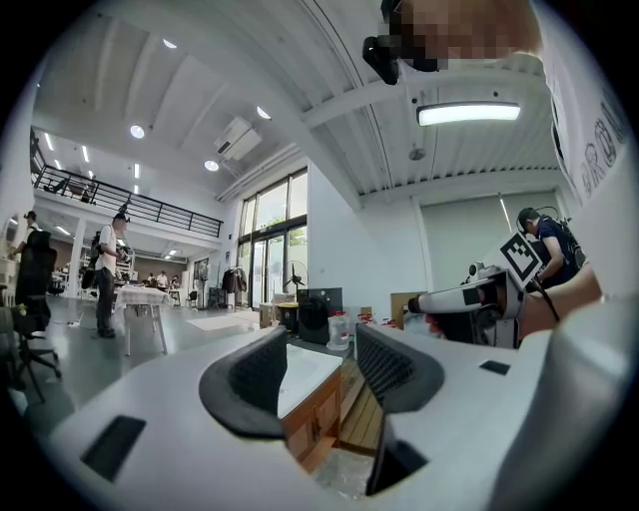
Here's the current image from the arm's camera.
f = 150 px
(1) the depth at the spot at pixel x=292, y=386?
Solution: 0.5 m
(2) What's the depth of the spot at pixel x=360, y=319 in this frame?
Solution: 2.0 m
(3) Next: the spot at pixel x=428, y=241 or the spot at pixel x=223, y=169, which is closer to the camera?
Solution: The spot at pixel x=428, y=241
